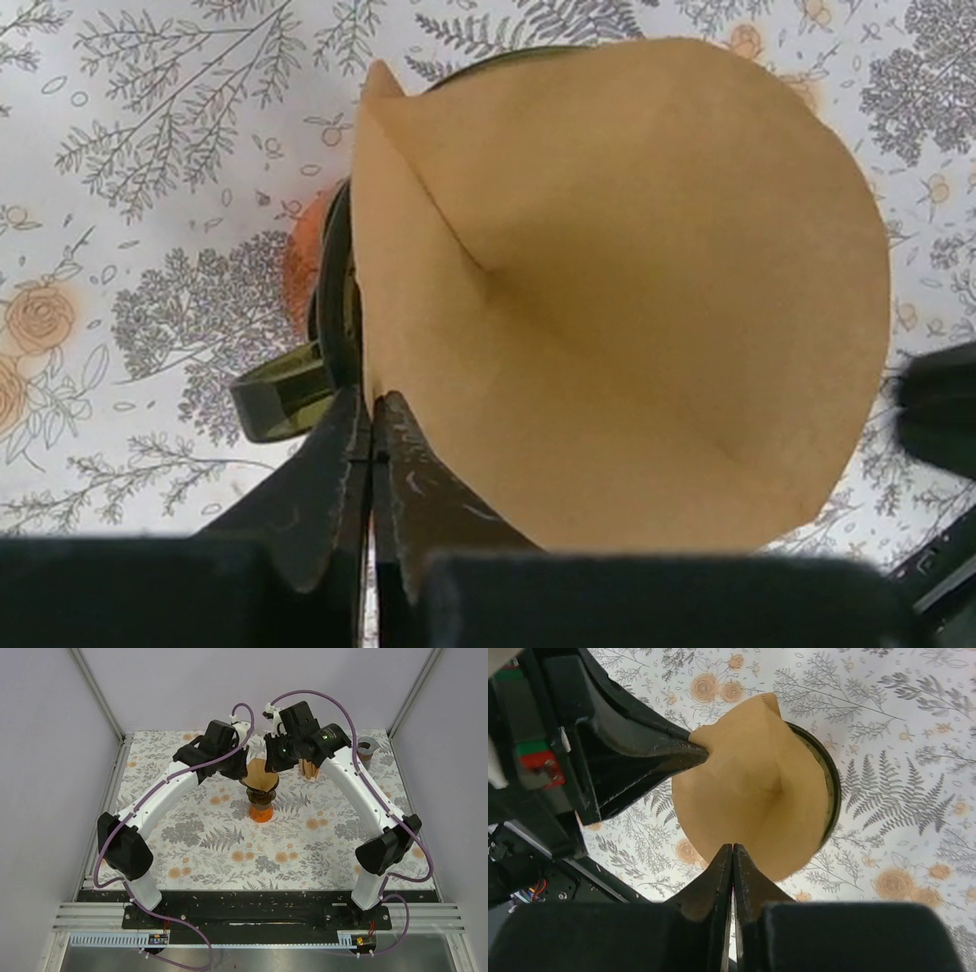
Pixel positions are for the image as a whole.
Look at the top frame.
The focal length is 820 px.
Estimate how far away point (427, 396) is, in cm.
17.2
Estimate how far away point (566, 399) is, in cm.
18.9
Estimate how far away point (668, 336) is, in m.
0.18
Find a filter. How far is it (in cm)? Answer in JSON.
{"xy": [629, 293], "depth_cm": 19.0}
